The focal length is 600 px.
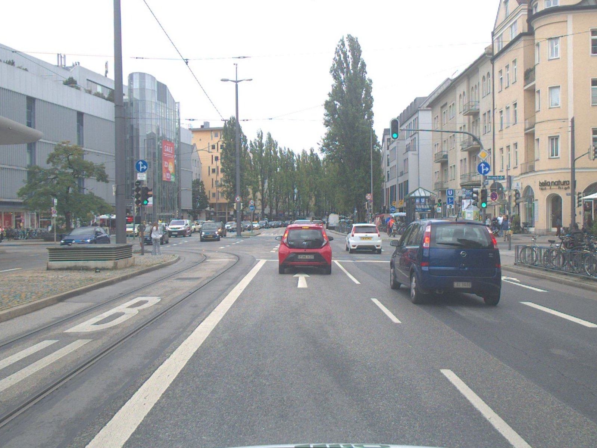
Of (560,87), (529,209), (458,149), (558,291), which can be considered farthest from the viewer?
(458,149)

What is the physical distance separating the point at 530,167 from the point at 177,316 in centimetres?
4757

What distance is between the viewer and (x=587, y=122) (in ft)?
156

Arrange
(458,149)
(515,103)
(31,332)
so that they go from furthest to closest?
1. (458,149)
2. (515,103)
3. (31,332)

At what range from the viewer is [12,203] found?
255ft

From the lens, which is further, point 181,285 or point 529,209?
point 529,209

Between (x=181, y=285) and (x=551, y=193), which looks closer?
(x=181, y=285)

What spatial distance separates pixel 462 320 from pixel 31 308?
7382mm

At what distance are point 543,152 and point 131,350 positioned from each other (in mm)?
47864

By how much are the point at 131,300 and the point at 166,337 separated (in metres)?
4.27

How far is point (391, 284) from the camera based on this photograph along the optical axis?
15.2 m

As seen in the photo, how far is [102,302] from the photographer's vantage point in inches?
463

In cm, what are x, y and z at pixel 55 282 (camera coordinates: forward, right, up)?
(1416, -567, -130)

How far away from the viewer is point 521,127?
54821 mm

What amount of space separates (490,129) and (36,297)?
5900 centimetres

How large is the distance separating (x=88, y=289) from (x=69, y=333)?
5.33 metres

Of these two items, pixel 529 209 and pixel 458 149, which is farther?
pixel 458 149

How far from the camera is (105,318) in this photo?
31.7 feet

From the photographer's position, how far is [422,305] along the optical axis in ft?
36.9

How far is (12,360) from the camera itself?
21.9 feet

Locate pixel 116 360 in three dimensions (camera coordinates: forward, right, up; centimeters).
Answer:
(662, -198, -142)

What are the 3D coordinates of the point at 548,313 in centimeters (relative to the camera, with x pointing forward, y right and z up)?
(1039, 434, -148)

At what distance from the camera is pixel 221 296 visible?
12.2 meters
